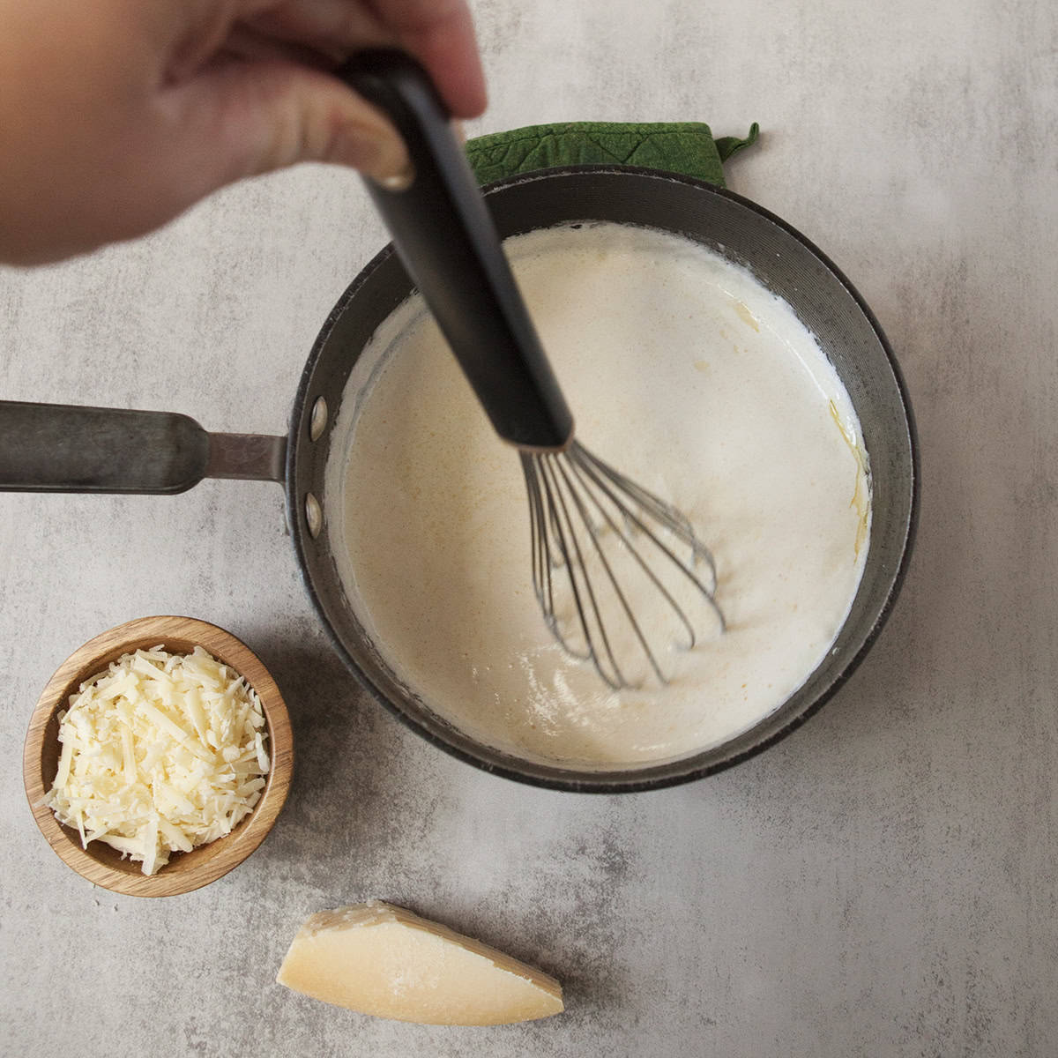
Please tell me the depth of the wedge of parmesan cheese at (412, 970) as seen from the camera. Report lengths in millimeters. 507 mm
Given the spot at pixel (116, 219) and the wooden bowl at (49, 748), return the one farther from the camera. the wooden bowl at (49, 748)
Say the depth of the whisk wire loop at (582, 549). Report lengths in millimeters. 509 mm
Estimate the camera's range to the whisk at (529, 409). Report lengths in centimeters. 38.4 cm
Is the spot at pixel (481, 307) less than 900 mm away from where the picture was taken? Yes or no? yes
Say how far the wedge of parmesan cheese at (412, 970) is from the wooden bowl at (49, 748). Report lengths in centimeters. 15.0 cm
